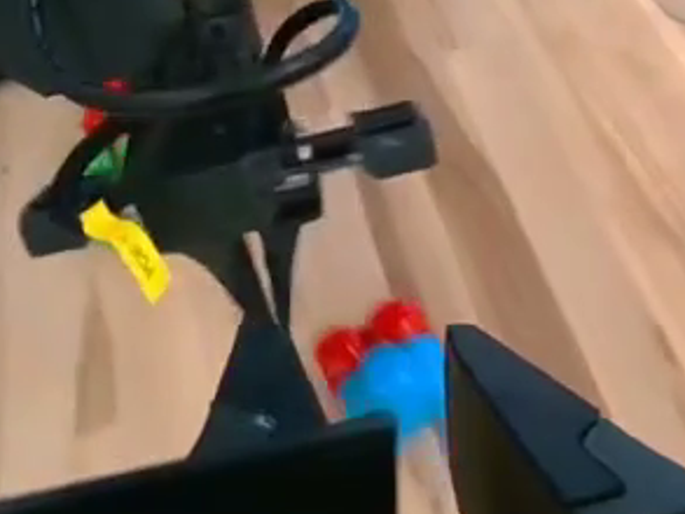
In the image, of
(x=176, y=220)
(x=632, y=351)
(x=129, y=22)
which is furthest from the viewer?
(x=632, y=351)

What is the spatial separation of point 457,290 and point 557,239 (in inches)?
2.59

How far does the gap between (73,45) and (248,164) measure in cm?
7.0

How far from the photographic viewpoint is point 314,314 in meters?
0.464

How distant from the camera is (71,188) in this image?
329mm

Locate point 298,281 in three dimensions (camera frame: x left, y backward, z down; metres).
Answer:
(0.027, -0.480, 0.015)

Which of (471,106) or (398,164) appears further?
(471,106)

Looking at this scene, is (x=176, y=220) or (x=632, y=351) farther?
(x=632, y=351)

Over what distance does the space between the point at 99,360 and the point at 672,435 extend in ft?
1.130

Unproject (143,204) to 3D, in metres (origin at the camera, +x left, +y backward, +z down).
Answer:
(0.075, -0.293, -0.020)

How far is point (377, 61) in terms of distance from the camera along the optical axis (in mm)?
551

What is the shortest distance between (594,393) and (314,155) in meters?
0.194

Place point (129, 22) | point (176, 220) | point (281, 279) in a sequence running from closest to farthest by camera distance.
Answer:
point (129, 22) → point (176, 220) → point (281, 279)

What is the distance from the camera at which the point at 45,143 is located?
2.047ft

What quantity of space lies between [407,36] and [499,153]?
133 millimetres

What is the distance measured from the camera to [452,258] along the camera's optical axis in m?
0.453

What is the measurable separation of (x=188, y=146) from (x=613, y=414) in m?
0.250

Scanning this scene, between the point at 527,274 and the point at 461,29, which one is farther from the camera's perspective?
the point at 461,29

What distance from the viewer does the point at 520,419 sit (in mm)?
75

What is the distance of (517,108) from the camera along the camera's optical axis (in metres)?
0.490

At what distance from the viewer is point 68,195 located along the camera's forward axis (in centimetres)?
32.7

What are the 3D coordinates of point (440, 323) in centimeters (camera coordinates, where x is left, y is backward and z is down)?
(-5.7, -43.5, 3.8)

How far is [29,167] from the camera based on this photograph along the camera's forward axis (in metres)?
0.615
